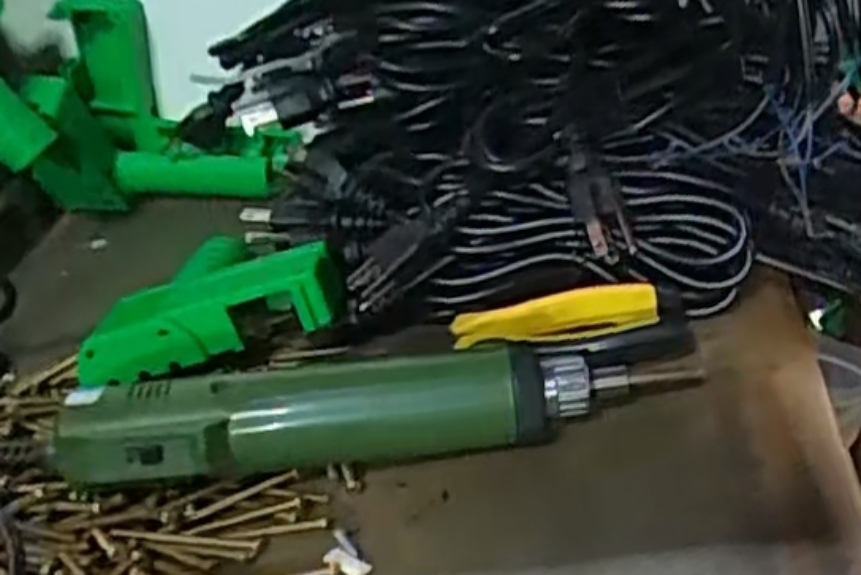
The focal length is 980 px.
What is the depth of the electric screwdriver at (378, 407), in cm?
38.5
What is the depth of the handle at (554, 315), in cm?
45.1
